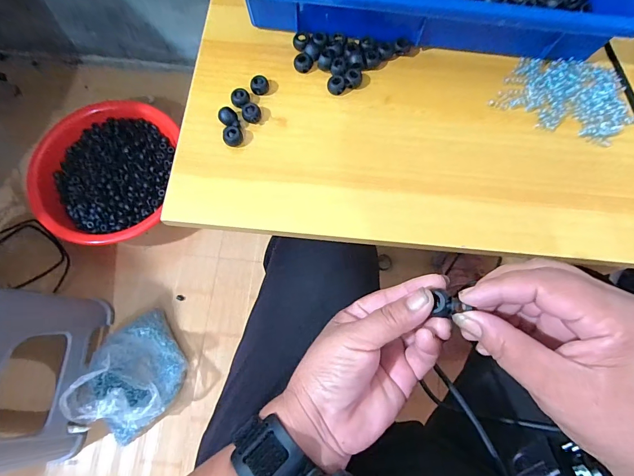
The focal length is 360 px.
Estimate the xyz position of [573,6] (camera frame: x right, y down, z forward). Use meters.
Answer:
(0.245, -0.222, 0.347)

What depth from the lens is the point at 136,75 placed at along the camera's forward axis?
2.999 ft

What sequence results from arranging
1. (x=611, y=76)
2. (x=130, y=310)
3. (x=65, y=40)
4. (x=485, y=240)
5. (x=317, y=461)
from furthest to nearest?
(x=65, y=40) → (x=130, y=310) → (x=611, y=76) → (x=485, y=240) → (x=317, y=461)

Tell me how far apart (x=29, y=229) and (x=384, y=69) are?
0.903 metres

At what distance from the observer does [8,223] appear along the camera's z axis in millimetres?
849

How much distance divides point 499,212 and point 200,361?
0.647m

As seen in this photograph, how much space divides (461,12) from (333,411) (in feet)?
1.082

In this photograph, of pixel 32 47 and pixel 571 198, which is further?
pixel 32 47

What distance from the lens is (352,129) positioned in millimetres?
335

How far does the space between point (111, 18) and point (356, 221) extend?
0.838 meters

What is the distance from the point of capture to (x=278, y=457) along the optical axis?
202 mm

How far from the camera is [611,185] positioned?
1.065ft

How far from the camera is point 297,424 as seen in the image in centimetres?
21.3

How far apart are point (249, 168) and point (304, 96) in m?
0.089

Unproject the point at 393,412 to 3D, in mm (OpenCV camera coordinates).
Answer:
(49, 113, 232)

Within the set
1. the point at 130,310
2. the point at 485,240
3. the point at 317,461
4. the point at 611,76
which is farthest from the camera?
the point at 130,310

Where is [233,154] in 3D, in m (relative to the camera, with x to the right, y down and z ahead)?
(-0.078, -0.077, 0.326)

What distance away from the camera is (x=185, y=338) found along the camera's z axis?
74.9cm

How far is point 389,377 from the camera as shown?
0.795ft

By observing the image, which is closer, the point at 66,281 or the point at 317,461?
the point at 317,461

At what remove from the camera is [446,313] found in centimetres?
21.9

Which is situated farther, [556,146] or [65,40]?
[65,40]

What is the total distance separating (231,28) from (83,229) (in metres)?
0.577
